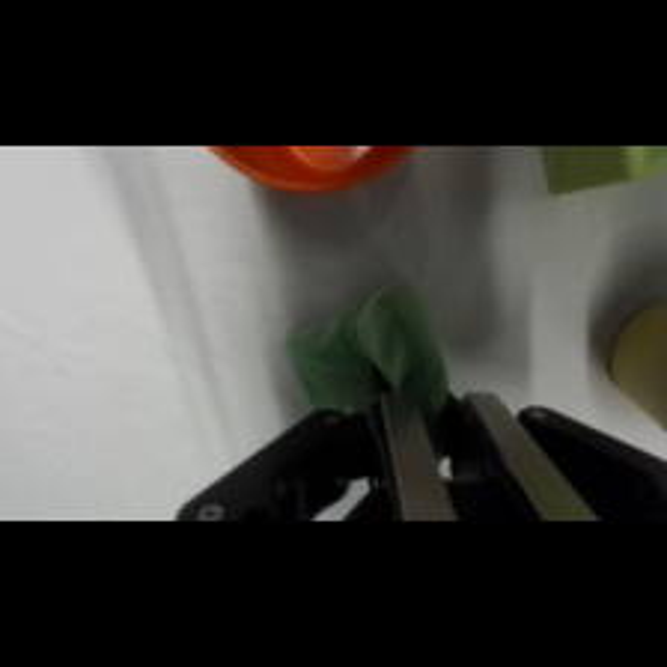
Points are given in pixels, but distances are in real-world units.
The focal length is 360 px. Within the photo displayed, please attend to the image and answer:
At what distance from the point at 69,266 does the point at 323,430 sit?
6.85 inches

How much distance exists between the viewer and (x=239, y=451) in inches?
8.54

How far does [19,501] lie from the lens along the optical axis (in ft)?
0.778

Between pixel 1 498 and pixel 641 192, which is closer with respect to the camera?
pixel 641 192

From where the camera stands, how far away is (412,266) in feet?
0.595

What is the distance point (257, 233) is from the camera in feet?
0.595

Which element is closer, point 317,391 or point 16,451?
point 317,391

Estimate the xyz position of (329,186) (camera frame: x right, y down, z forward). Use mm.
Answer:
(-2, -41, 97)

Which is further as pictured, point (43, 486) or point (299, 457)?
point (43, 486)

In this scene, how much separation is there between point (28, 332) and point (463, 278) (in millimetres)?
240

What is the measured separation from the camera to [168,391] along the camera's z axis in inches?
8.22

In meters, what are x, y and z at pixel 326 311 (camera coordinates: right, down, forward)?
(-0.005, -0.014, 0.190)

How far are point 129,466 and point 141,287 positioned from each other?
11.5 cm

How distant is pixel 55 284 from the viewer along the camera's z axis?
194 mm

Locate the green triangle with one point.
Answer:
(376, 352)

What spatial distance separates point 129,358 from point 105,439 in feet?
0.189

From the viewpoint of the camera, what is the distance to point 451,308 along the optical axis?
186mm

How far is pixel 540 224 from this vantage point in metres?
0.173
